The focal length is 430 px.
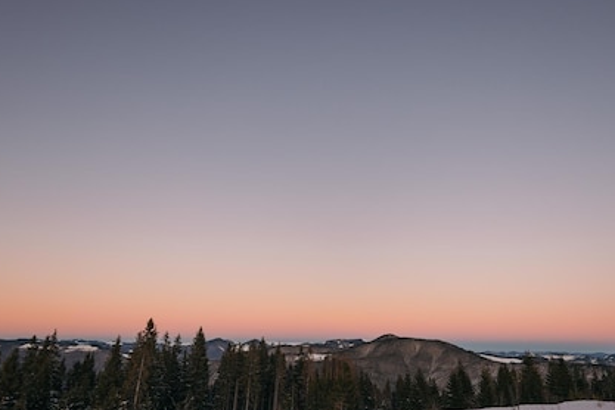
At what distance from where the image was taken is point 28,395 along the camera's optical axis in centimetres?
5093

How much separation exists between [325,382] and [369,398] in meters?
13.5

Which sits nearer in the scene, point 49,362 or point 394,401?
point 49,362

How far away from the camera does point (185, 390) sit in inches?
2500

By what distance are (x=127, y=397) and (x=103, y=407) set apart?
3.46 m

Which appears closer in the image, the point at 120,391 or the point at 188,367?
the point at 120,391

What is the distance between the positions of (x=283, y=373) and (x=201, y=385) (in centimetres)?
1419

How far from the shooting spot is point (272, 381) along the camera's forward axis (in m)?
73.1

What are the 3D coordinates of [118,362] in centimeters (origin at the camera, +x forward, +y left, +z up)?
(5670, 2435, -2057)

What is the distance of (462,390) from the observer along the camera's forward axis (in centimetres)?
6211

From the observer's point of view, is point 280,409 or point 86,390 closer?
point 86,390

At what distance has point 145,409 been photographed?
4996 centimetres

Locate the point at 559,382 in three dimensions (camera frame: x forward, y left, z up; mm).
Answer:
(59260, -37829, -26580)

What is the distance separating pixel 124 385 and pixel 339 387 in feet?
95.9

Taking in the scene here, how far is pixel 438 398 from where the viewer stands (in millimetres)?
68648

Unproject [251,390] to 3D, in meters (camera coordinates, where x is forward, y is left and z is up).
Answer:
(65.59, 8.59, -28.87)

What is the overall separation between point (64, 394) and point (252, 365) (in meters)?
24.7

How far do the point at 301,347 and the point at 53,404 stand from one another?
38.9m

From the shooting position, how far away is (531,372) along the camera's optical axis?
60.2 meters

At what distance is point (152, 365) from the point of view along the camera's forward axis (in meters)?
58.5

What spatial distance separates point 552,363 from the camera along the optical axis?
205 feet
